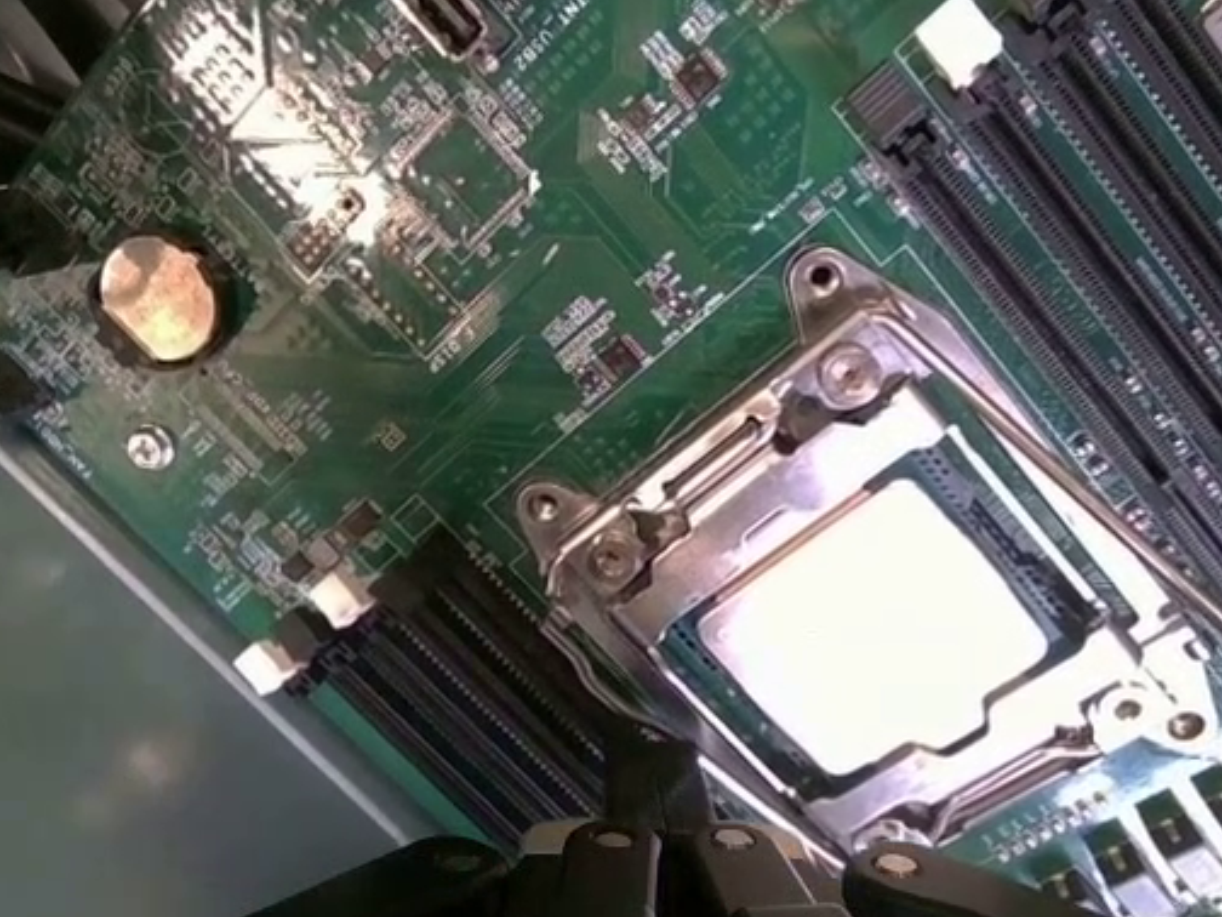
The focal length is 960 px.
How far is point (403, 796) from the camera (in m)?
0.183
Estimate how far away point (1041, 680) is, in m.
0.146
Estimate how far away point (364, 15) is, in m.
0.133
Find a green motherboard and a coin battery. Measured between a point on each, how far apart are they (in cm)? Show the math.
Green motherboard: at (520, 221), depth ≈ 14.1 cm
Coin battery: at (166, 299), depth ≈ 14.9 cm
Offset in the image plane ≈ 5.7 cm
Depth offset = 14.9 - 14.1 = 0.8 cm
Total distance = √(offset in the image plane² + depth offset²) = √(5.7² + 0.8²) = 5.8 cm
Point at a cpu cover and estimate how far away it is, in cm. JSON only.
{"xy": [779, 420], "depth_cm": 14.1}
